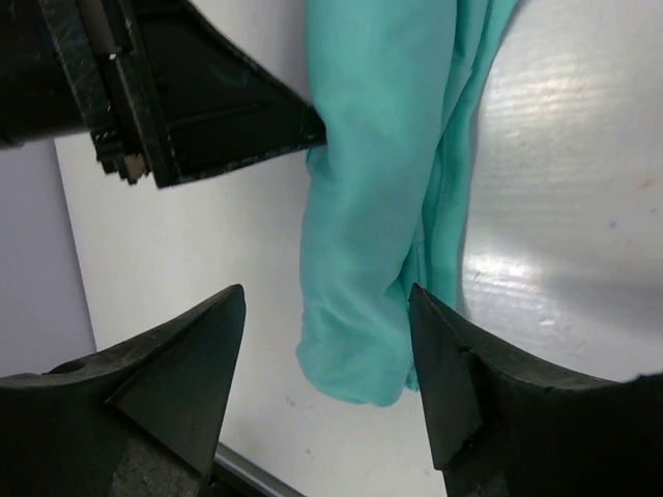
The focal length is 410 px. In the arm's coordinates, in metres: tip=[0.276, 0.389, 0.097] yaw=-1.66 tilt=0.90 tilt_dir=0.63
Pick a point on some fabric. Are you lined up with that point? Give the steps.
Fabric: pixel (399, 67)
Going straight down, the gripper lands at: (429, 254)
Error right in the picture ≈ 0.001 m
Error up in the picture ≈ 0.083 m
Picture right, in the arm's axes = (cos(yaw), sin(yaw)) = (cos(-1.66), sin(-1.66)) = (-0.089, -0.996)
Picture up, in the arm's axes = (-sin(yaw), cos(yaw)) = (0.996, -0.089)
Move = error right * picture right + error up * picture up = 0.001 * (-0.089, -0.996) + 0.083 * (0.996, -0.089) = (0.083, -0.008) m
Target = tip + move = (0.276, 0.389) + (0.083, -0.008) = (0.359, 0.381) m
Length of the move = sqrt(0.083^2 + (-0.008)^2) = 0.083 m
Lined up (within 0.02 m)? 0.083 >= 0.02, so no
